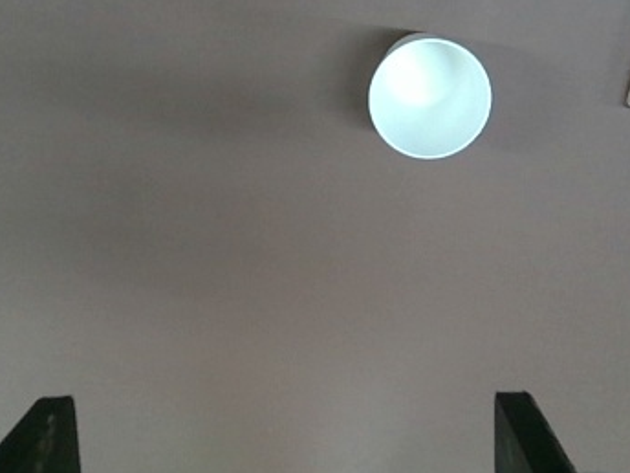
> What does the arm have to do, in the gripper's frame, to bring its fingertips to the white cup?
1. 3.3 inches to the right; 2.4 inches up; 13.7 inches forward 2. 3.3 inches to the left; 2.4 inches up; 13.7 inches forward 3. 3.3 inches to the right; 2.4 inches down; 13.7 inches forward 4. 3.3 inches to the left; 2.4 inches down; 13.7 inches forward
1. 3.3 inches to the right; 2.4 inches up; 13.7 inches forward
